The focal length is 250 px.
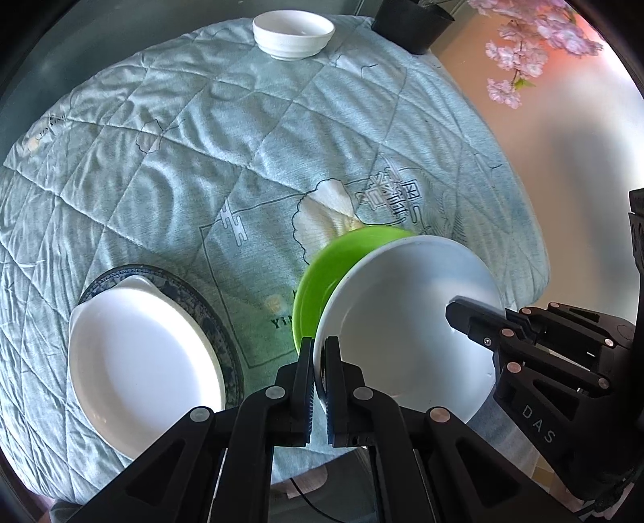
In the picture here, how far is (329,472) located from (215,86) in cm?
56.7

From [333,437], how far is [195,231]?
183 millimetres

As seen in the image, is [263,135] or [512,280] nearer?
[263,135]

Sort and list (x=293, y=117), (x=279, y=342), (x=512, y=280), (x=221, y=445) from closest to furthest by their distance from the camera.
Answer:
(x=221, y=445) → (x=279, y=342) → (x=293, y=117) → (x=512, y=280)

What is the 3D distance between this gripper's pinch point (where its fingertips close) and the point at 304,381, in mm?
44

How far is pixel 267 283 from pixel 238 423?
139 millimetres

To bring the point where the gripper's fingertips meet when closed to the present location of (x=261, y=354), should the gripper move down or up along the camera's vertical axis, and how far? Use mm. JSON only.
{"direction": "down", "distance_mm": 25}

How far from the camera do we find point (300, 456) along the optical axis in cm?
18.4

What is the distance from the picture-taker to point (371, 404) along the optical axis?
7.3 centimetres

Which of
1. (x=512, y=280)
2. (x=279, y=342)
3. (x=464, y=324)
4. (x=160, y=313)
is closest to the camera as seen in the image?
(x=464, y=324)

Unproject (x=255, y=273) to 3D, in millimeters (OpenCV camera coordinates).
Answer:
(-53, -5, 192)

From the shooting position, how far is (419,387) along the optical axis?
14.5 centimetres

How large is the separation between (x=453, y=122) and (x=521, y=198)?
15.3 centimetres

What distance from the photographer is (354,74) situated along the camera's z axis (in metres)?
0.236

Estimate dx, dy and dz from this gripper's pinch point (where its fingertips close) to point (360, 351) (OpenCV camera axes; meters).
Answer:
(0.023, 0.009, 0.012)

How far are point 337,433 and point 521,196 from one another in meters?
0.399

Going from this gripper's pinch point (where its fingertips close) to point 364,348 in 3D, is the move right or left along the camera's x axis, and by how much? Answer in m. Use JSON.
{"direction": "right", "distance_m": 0.026}

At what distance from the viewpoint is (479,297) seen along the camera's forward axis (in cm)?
12.7

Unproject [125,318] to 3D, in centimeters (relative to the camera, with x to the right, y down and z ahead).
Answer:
(-15.5, 3.1, 14.8)

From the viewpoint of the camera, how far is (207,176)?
18.9 centimetres

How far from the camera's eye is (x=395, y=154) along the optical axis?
0.765 ft

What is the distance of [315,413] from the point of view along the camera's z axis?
7.29 inches

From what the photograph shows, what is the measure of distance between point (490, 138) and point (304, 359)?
0.389 m

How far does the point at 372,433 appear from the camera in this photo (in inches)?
2.59

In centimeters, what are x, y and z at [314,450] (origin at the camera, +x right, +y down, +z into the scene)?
(-0.7, 15.7, 18.7)

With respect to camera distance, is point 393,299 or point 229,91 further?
point 229,91

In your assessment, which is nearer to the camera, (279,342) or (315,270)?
(315,270)
